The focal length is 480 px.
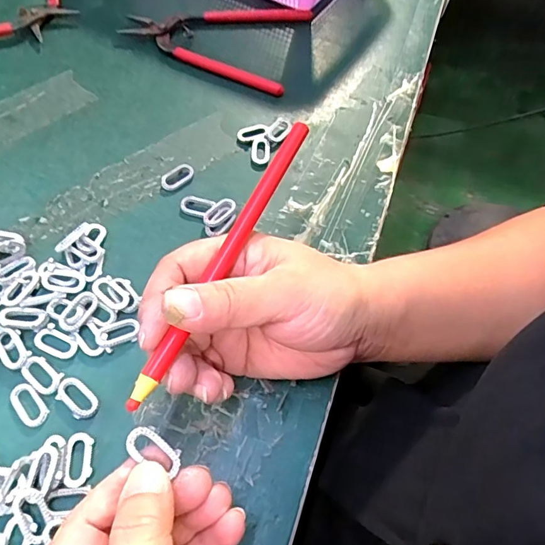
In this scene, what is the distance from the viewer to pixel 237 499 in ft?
0.768

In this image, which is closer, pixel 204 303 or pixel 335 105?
pixel 204 303

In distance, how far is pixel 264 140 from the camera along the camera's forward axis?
352mm

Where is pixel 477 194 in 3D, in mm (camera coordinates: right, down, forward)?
(569, -217, 1338)

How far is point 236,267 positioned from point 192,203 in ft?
0.358

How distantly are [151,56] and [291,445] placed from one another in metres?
0.325

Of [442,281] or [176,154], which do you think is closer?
[442,281]

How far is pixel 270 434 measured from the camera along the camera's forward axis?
0.249 meters

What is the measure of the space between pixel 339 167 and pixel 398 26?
0.632 ft

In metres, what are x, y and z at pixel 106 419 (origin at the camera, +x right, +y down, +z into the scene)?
(-0.086, 0.076, 0.248)

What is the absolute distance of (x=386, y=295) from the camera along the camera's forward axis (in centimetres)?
24.1

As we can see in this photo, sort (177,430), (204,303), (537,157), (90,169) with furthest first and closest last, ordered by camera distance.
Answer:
1. (537,157)
2. (90,169)
3. (177,430)
4. (204,303)

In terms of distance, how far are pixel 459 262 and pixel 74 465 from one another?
0.748ft

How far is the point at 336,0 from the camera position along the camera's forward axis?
17.85 inches

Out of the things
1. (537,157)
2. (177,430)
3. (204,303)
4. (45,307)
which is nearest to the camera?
(204,303)

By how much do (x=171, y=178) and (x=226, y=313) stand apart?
16.3 cm

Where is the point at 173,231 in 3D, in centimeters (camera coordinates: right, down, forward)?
(-6.5, -2.7, 31.2)

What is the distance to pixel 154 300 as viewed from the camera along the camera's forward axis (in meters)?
0.207

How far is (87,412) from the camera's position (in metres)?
0.247

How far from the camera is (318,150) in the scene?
1.164ft

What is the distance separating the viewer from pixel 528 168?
4.491ft

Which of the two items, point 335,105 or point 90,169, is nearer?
point 90,169

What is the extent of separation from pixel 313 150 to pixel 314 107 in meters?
0.046
